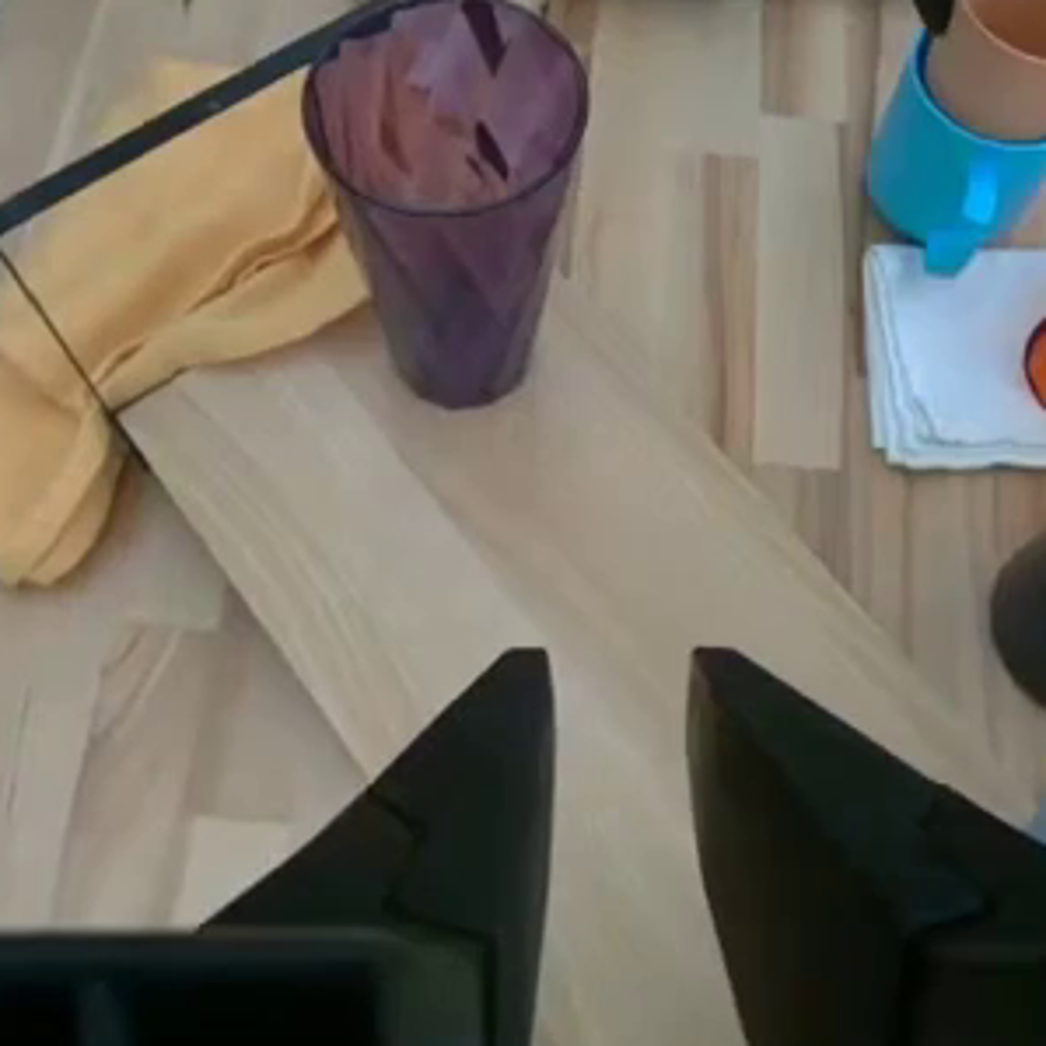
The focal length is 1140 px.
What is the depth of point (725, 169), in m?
0.596
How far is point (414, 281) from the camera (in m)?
0.386
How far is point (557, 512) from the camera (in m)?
0.479
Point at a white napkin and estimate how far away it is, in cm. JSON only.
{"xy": [960, 418], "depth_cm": 53.5}
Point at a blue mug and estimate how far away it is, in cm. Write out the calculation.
Location: (949, 176)
Opposite edges: (883, 126), (1033, 192)
Size in the image = sqrt((1033 - 883)^2 + (192 - 126)^2) = 164 px
True size: about 7.7 cm
Distance = focal length * true size / size in the image = 1140 * 7.7 / 164 = 53.5 cm
